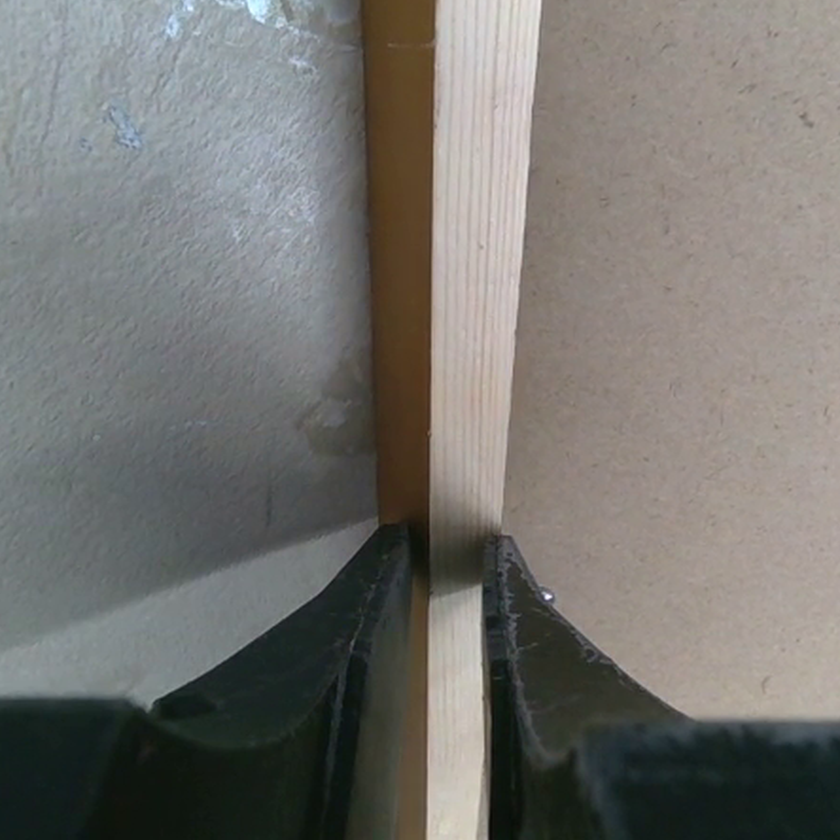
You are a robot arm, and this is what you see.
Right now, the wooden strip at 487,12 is 8.8 cm from the gripper tips.
